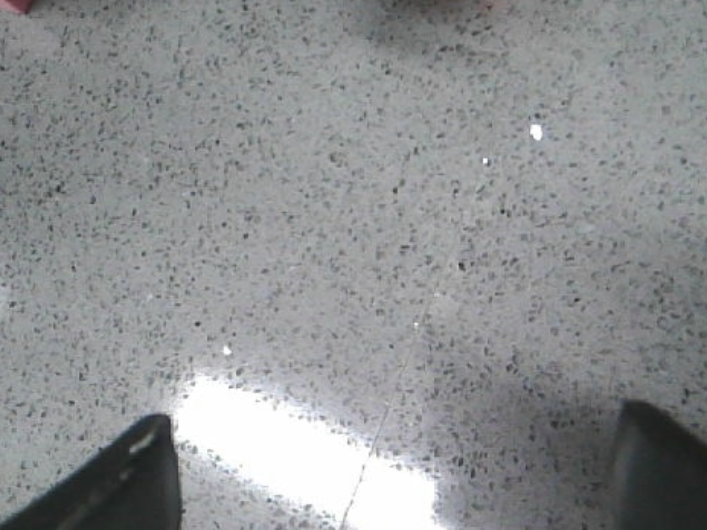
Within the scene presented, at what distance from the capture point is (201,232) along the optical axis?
0.296m

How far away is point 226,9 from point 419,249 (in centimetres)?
13.4

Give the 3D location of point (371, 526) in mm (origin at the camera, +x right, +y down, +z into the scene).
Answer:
(6, 88, 254)

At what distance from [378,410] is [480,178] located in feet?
0.295

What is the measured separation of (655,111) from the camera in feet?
0.837

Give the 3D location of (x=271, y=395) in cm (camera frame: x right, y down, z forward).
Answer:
(-2.9, 4.7, 27.4)

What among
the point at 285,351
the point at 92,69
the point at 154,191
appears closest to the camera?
the point at 285,351

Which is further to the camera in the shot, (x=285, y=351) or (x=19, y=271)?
(x=19, y=271)

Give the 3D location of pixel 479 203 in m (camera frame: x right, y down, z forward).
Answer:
(0.045, -0.022, 0.267)

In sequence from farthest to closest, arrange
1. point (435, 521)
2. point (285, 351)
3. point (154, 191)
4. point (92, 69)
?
point (92, 69) → point (154, 191) → point (285, 351) → point (435, 521)

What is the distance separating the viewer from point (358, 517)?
0.839 feet

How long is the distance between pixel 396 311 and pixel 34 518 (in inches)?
7.42

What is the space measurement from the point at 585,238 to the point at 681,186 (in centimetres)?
3.6

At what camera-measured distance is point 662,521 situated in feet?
0.317

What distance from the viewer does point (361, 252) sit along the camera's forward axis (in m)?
0.275

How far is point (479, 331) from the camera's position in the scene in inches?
10.11

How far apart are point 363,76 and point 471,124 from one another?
0.157 ft

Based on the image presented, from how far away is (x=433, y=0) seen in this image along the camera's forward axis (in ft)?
0.948

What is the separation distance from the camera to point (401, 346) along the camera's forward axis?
264 millimetres

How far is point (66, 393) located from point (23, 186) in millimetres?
91

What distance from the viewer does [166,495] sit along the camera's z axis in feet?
0.360

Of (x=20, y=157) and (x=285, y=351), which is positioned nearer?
(x=285, y=351)

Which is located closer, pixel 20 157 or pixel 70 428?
pixel 70 428
